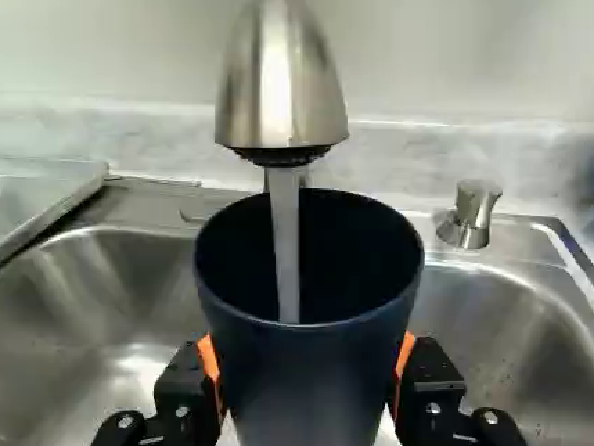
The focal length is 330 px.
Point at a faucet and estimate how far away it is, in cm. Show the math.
Pixel: (463, 227)
Opposite edges: (458, 247), (481, 178)
Span in pixels = √((481 - 458)² + (247 - 178)²) = 73 px
Real span ≈ 7.1 cm
Depth = focal length · real span / span in pixels = 330 · 7.1 / 73 = 32.1 cm
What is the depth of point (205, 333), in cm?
44.0
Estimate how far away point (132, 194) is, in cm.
43.3
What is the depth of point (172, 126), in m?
0.427
